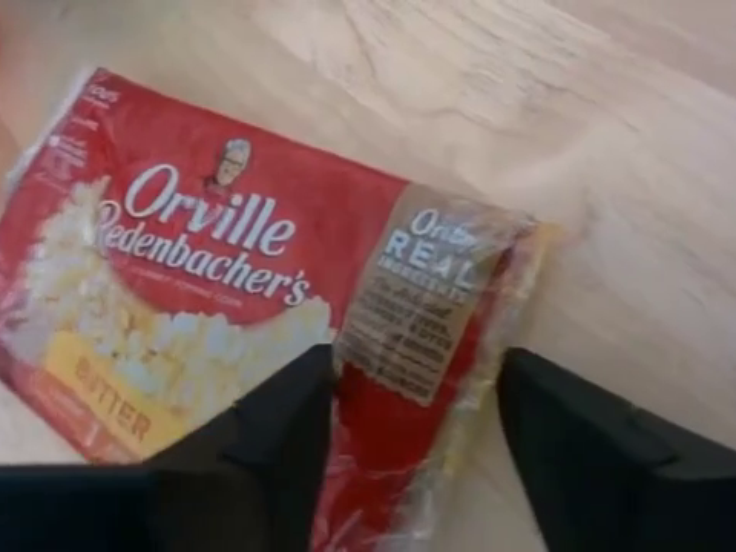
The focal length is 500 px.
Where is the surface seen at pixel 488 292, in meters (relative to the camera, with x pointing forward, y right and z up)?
(0.098, 0.024, -0.003)

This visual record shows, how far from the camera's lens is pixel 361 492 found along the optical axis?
9.7 centimetres

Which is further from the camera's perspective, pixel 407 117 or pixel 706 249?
pixel 407 117

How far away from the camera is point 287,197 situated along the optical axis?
0.112m

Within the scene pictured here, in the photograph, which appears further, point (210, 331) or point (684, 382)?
point (210, 331)

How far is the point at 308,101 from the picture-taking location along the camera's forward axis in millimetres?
132

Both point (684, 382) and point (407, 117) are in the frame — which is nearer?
point (684, 382)

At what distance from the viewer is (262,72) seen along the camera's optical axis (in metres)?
0.140

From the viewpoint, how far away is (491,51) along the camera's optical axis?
114 millimetres

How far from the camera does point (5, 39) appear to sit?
196mm

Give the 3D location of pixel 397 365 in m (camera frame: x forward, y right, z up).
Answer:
(0.097, 0.006, -0.018)

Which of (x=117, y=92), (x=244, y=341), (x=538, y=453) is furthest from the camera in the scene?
(x=117, y=92)

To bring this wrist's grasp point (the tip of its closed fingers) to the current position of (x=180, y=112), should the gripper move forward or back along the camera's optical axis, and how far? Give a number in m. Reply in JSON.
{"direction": "forward", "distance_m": 0.020}

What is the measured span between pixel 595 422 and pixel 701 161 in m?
0.058

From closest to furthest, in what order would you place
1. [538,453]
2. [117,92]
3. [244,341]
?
[538,453], [244,341], [117,92]

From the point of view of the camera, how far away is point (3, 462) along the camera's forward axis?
0.508ft

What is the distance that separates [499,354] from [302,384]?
0.039 metres

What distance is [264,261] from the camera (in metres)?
0.110

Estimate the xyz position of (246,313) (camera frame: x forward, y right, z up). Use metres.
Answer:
(0.109, -0.027, -0.008)

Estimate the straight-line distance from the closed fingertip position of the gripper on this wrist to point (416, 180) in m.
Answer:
0.042

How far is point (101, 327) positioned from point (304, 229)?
0.193 ft

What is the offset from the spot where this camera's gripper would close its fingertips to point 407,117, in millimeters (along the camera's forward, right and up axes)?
(11, -1, 57)

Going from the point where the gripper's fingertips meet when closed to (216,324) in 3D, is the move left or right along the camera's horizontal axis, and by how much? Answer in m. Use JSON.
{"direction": "left", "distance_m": 0.044}

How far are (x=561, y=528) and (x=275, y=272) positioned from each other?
0.238ft

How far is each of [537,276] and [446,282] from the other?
0.020 m

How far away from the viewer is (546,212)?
103 mm
